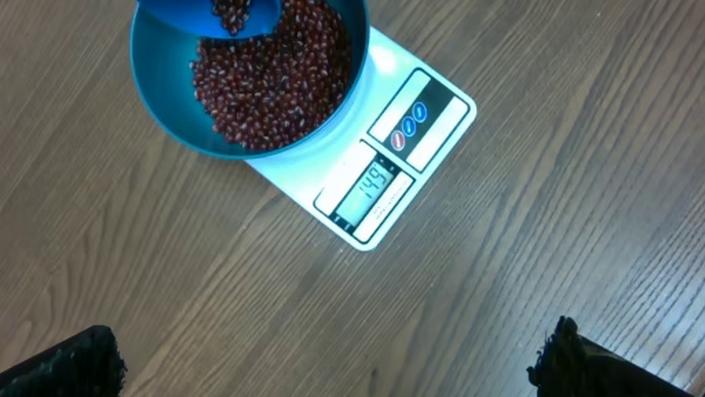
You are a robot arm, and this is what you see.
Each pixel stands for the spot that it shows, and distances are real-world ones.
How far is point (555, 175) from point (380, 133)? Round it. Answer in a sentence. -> A straight line from point (555, 175) to point (380, 133) would be 0.15 metres long.
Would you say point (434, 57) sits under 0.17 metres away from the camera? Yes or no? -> No
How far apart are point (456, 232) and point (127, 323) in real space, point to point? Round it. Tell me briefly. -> The distance from point (456, 232) to point (127, 323) is 0.30 metres.
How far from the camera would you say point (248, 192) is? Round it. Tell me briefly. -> In camera coordinates, point (248, 192) has a depth of 0.39 metres.
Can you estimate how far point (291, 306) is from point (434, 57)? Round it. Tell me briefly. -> The estimated distance from point (291, 306) to point (434, 57) is 0.25 metres.
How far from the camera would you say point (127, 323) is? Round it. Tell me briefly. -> The camera is separated from point (127, 323) by 0.40 metres.
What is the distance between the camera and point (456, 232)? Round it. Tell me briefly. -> The distance between the lens and point (456, 232) is 0.37 metres.
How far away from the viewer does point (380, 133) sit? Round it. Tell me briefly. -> Point (380, 133) lies at roughly 0.36 metres from the camera.
